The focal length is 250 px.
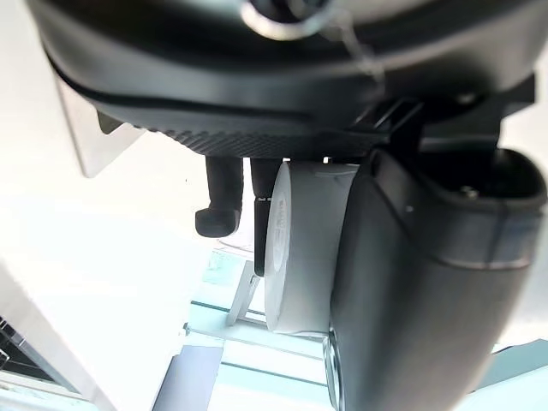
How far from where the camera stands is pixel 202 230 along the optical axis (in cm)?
13.4

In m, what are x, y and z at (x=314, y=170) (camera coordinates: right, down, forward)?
(0.009, -0.015, 0.081)

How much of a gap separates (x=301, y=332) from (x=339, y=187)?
0.157ft

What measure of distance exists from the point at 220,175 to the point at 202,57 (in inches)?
3.62

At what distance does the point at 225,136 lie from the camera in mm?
72

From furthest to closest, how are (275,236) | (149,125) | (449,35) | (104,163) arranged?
1. (104,163)
2. (275,236)
3. (149,125)
4. (449,35)

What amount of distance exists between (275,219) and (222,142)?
0.039 m

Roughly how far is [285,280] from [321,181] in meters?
0.032

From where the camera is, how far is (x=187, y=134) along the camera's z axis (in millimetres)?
68

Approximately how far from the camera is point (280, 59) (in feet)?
0.135

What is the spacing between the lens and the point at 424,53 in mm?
39

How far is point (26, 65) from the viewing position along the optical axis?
0.378 feet

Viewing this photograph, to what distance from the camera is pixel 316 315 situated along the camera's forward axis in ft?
0.251

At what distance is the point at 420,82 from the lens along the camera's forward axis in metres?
0.043

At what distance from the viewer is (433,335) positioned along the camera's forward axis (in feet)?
0.153

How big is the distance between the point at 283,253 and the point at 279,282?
0.033 feet

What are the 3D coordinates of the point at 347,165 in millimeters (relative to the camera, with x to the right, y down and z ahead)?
(20, -18, 84)

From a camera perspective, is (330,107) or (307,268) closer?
(330,107)

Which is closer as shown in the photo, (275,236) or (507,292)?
(507,292)

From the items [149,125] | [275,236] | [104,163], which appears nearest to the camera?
[149,125]

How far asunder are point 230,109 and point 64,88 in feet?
0.504

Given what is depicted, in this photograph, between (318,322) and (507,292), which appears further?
(318,322)

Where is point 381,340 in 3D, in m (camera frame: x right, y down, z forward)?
(0.019, 0.025, 0.052)
